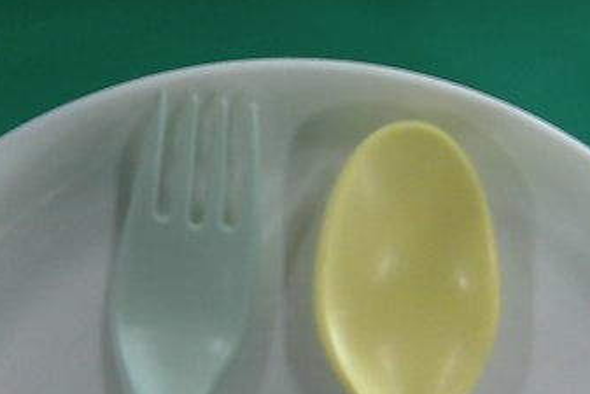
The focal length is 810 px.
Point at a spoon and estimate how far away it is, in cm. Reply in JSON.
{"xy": [407, 267], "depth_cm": 14.7}
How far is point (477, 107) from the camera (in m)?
0.143
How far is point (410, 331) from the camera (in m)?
0.146
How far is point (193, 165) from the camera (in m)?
0.145
